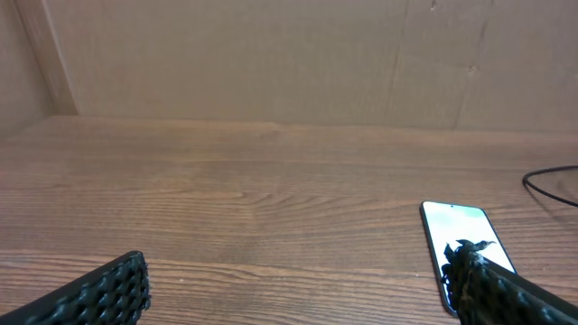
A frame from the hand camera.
Robot, how far forward along the gripper's axis is the phone from your fingertips? 21.1 cm.
Which way, and how far, should the hand shift sideways to be centered on the phone? 19.7 cm to the right.
